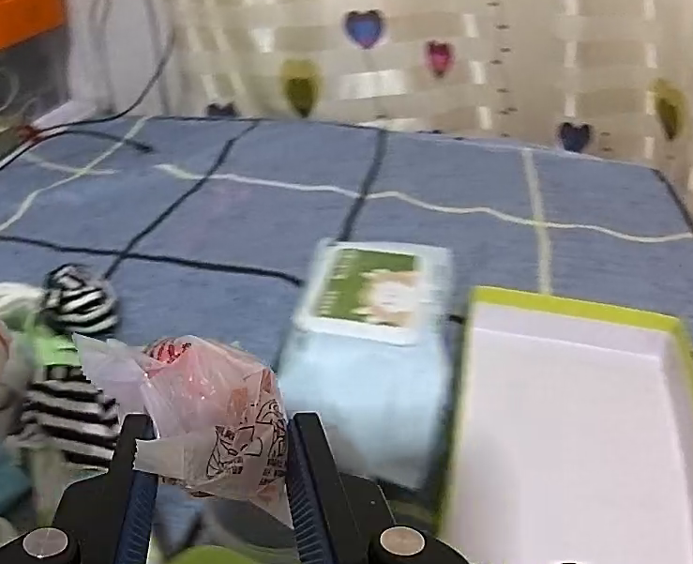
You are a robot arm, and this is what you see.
Q: If you measured straight from point 303,180 to point 205,33 with a ruler, what would you get?
A: Straight line: 10.3 inches.
Q: If you measured straight from point 347,168 to point 304,380 with a ruler, what would you get?
A: Straight line: 13.8 inches.
Q: If you measured straight from point 673,36 to point 160,39 with a ruler, what would you get?
A: Straight line: 28.1 inches.
